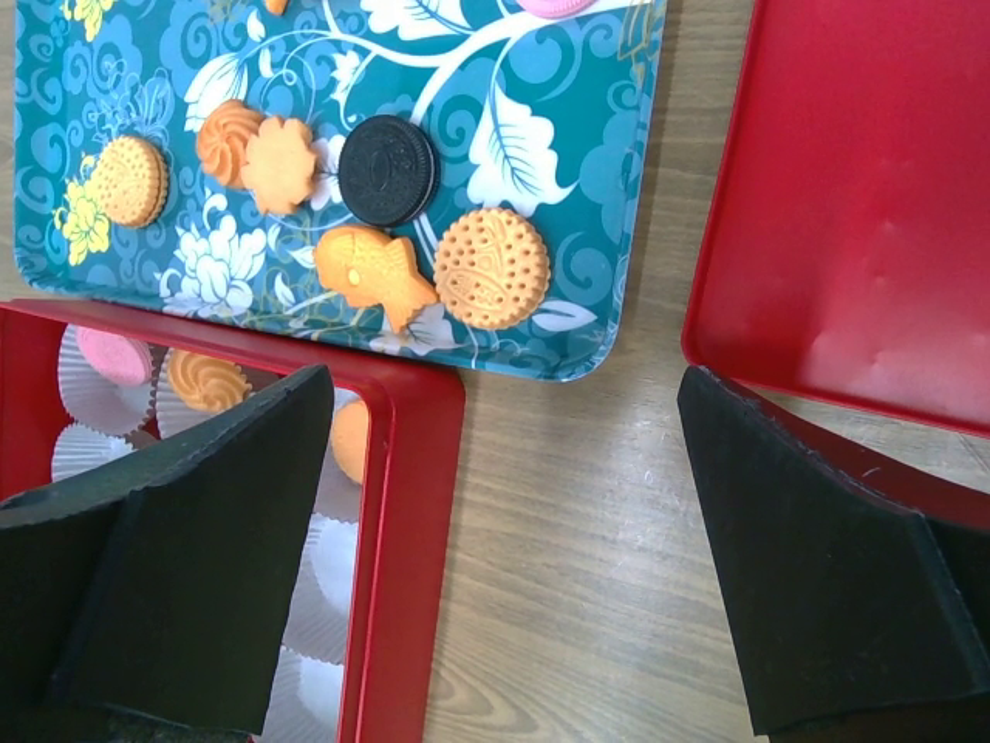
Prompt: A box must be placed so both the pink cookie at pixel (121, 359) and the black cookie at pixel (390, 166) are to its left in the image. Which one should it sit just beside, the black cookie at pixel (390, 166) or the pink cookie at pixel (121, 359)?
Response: the black cookie

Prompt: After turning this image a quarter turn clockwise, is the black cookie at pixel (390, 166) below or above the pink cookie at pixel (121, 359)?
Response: below

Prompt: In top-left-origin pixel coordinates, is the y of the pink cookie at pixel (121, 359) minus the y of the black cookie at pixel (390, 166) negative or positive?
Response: positive

